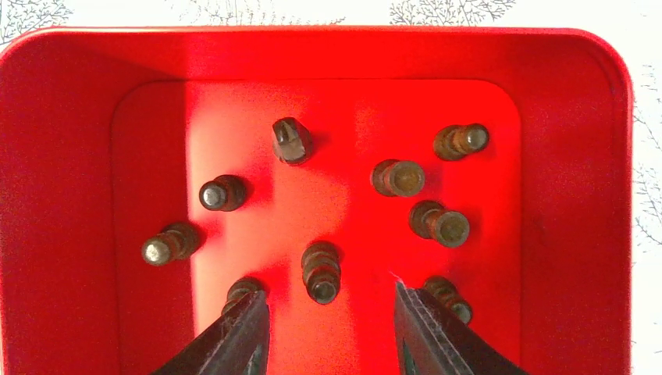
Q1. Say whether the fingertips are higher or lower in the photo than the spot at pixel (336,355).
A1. In the photo, the fingertips appear higher than the spot at pixel (336,355).

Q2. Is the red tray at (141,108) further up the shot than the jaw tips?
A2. Yes.

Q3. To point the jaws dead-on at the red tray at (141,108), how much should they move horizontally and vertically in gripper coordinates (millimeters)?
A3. Move 87 millimeters left and 41 millimeters up.

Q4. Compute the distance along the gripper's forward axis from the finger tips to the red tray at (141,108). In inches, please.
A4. Something like 2.9 inches.

